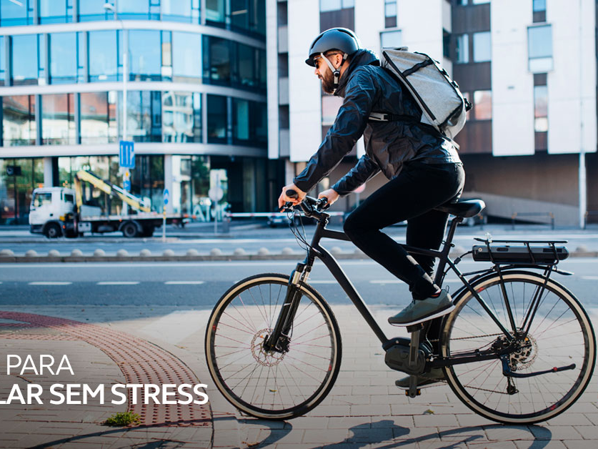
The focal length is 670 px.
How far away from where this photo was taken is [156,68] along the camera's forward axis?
1536 inches

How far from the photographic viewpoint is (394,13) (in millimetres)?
34617

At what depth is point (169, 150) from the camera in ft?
128

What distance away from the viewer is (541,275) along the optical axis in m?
3.41

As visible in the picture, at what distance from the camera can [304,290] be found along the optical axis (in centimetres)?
361

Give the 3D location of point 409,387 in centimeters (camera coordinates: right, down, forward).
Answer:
(57, 85, 350)

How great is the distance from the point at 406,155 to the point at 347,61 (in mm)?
615

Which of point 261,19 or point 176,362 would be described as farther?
point 261,19

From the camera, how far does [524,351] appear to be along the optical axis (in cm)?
346

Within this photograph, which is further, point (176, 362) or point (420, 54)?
point (176, 362)

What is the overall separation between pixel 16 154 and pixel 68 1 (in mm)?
9349

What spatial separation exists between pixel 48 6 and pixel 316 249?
1560 inches

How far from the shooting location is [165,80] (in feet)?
129

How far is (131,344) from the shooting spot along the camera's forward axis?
543cm

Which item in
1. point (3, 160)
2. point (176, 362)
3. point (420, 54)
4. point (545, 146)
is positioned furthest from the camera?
point (3, 160)

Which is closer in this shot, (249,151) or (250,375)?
(250,375)

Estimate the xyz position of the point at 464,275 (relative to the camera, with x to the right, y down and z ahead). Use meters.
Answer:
(0.86, 0.27, 3.48)

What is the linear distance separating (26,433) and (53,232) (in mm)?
27091

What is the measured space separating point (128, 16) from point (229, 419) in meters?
38.9

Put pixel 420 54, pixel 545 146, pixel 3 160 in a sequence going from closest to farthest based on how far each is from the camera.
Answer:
pixel 420 54
pixel 545 146
pixel 3 160

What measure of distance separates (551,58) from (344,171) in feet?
38.7

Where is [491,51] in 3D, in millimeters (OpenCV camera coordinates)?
(9862, -8857, 34297)

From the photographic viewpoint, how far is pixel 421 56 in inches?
134
